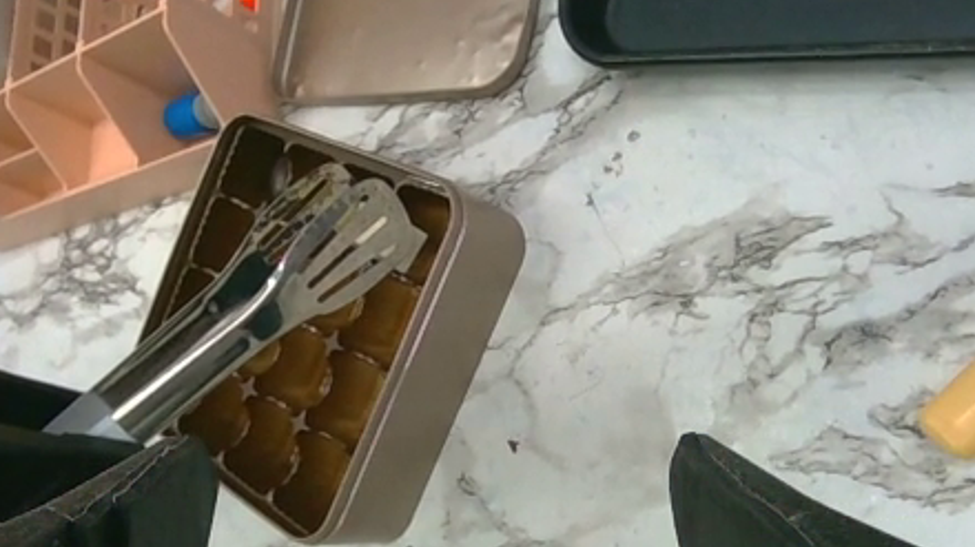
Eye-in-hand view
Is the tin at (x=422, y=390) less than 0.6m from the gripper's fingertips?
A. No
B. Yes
B.

